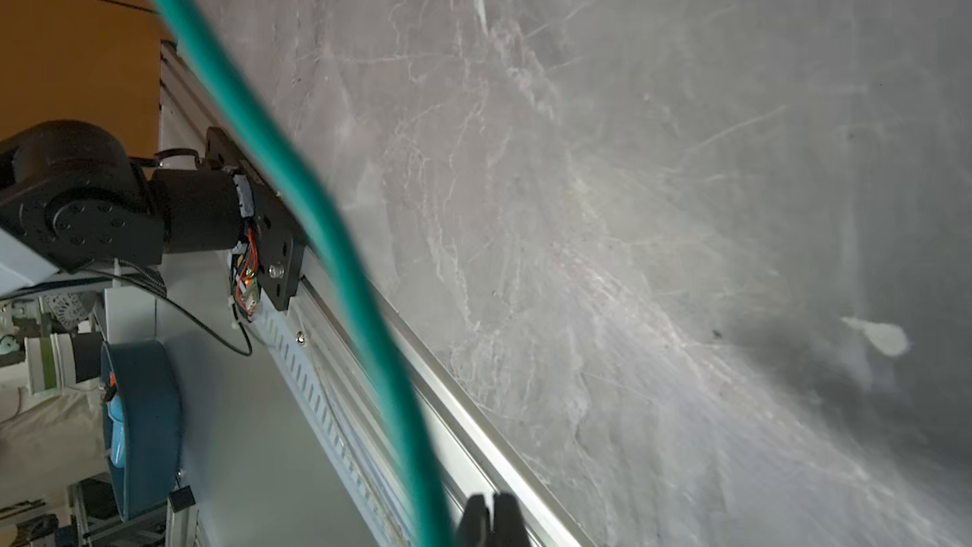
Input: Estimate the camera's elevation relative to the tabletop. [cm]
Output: 15.0 cm
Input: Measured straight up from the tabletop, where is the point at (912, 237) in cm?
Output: 0.0 cm
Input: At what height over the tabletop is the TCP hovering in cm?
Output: 8.6 cm
